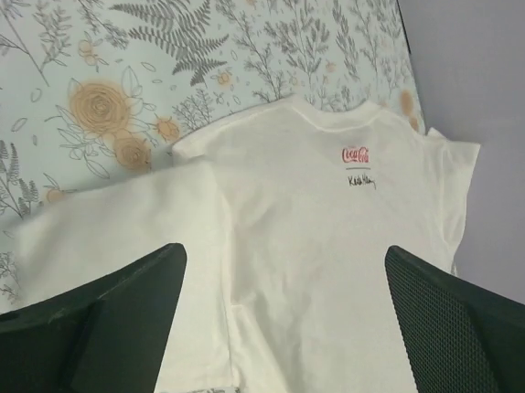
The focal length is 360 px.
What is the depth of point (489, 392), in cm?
7.4
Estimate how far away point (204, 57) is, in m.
0.34
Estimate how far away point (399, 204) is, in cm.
55.8
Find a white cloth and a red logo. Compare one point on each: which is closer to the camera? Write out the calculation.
White cloth: at (285, 317), depth ≈ 41.3 cm
Red logo: at (350, 154), depth ≈ 48.1 cm
Compare the depths: 41.3 < 48.1
Closer: white cloth
